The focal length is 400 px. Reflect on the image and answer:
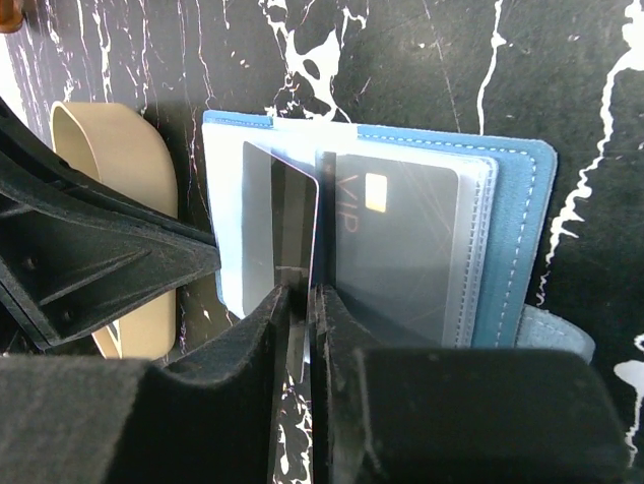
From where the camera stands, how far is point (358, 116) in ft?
0.422

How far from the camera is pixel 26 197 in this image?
5.86 inches

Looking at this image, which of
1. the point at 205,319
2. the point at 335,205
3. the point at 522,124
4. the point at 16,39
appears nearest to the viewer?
the point at 522,124

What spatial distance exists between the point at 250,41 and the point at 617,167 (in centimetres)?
13.5

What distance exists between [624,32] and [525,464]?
0.086 meters

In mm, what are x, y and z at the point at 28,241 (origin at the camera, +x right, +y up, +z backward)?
(-121, 0, -163)

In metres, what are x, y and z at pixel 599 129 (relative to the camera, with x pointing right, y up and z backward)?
(0.058, 0.023, -0.083)

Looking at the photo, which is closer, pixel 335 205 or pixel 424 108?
pixel 424 108

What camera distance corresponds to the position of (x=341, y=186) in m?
0.133

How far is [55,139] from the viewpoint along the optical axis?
0.263 m

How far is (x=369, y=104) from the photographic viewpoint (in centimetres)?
12.4

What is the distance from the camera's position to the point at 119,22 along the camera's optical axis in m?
0.248

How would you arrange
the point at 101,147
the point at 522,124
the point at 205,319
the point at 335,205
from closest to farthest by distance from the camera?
the point at 522,124 → the point at 335,205 → the point at 101,147 → the point at 205,319

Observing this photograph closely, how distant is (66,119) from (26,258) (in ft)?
0.427

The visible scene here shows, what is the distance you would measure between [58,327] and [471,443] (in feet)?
0.636

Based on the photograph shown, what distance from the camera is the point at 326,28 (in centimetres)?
13.0

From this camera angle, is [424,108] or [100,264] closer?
[424,108]

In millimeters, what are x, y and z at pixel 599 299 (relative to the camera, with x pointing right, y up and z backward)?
(63, -13, -90)

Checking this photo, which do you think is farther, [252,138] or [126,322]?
[126,322]

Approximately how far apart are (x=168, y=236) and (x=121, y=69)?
149mm

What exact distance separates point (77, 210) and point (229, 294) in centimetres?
8.0

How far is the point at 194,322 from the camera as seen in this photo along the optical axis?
27.2 centimetres

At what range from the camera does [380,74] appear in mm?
119
